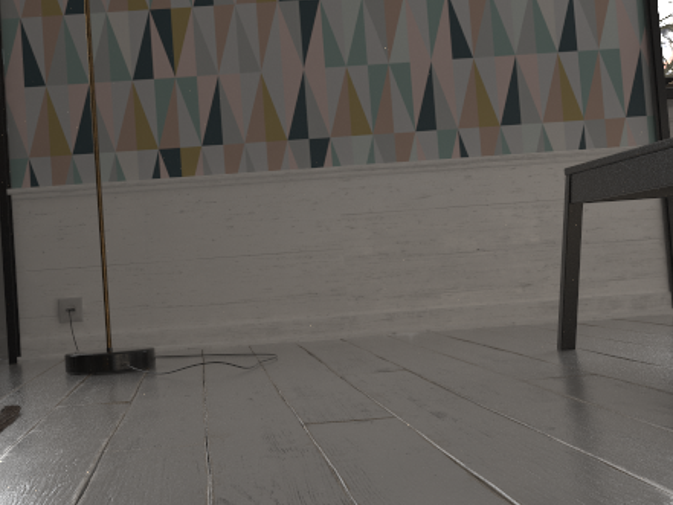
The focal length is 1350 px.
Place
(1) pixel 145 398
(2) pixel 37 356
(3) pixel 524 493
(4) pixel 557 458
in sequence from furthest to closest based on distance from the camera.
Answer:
1. (2) pixel 37 356
2. (1) pixel 145 398
3. (4) pixel 557 458
4. (3) pixel 524 493

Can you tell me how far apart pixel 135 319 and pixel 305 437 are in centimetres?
265

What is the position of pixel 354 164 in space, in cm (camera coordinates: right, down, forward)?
(6, -31, 473)

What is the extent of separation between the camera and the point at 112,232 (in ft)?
15.2

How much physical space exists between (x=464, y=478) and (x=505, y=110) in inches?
130

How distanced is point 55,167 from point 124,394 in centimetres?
178

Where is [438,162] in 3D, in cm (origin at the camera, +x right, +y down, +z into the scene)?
(35, -32, 473)

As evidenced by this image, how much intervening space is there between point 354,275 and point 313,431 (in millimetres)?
2579

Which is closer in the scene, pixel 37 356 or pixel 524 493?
pixel 524 493

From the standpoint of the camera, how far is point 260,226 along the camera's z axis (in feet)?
15.4

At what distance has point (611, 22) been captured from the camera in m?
4.83

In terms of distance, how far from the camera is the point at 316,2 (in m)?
4.73

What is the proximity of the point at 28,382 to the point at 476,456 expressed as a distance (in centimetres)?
212

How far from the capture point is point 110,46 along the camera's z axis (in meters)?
4.65

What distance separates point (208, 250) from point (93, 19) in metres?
0.91

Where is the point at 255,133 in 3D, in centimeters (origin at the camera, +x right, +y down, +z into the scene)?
(-28, -42, 470)

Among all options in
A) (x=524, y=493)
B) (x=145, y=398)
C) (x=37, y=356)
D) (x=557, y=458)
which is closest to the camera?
(x=524, y=493)

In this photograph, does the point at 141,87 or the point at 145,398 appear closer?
the point at 145,398

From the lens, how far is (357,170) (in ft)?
15.4

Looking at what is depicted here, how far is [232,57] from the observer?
469cm

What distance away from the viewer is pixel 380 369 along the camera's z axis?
323cm

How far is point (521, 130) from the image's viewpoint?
4.79 m

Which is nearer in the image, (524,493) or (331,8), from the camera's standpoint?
(524,493)
